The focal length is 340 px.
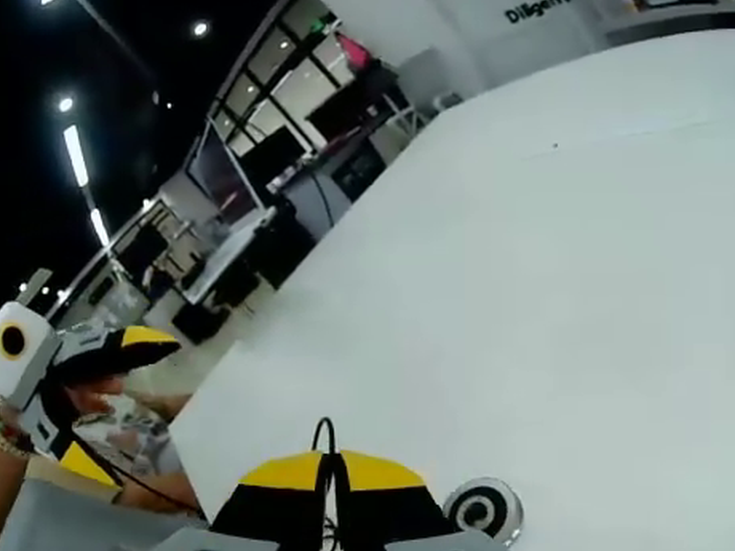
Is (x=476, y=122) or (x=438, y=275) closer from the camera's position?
(x=438, y=275)

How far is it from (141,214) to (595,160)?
5653mm

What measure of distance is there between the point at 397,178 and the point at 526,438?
25.53 inches

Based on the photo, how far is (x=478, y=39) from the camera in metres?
1.688

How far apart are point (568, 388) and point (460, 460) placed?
0.254 feet

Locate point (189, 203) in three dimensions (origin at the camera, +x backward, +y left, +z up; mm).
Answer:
(-5005, 2949, 1233)

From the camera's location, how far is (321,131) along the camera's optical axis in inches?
131.63

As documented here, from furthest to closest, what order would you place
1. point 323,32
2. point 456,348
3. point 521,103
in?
point 323,32 > point 521,103 > point 456,348

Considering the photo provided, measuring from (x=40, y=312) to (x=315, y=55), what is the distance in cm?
546.0

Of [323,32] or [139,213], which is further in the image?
[139,213]

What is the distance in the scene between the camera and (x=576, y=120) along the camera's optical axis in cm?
41.2

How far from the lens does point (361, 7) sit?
1.855 m

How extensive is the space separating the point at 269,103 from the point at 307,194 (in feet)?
8.513

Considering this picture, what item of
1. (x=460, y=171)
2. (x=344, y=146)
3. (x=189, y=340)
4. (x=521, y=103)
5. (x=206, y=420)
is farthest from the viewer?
(x=189, y=340)

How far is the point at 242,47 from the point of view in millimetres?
3075

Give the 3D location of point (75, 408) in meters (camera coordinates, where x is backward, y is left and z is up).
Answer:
(-0.198, 0.254, -0.117)

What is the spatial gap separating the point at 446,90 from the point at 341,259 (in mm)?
2008

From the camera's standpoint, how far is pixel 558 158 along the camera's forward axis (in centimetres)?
36.7

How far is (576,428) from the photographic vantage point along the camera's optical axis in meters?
0.147

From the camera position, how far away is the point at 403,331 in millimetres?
314

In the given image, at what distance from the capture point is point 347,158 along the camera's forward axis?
215.4 centimetres

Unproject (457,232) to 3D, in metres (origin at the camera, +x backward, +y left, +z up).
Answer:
(-0.390, -0.108, 0.051)

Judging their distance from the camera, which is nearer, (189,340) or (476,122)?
(476,122)
